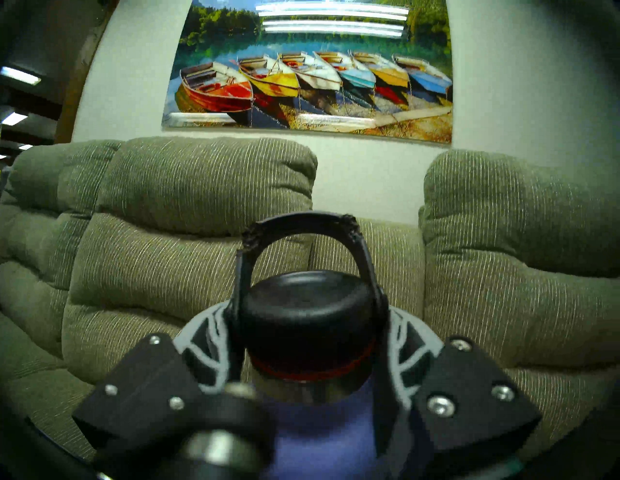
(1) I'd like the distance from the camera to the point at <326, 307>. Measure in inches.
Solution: approx. 3.1 in
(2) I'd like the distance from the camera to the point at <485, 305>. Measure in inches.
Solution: approx. 15.6 in
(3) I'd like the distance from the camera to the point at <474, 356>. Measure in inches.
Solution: approx. 2.6 in
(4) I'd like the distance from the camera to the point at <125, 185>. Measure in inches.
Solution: approx. 20.6 in
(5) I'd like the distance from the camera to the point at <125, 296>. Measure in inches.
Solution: approx. 18.6 in
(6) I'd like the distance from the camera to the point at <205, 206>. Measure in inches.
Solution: approx. 19.6 in
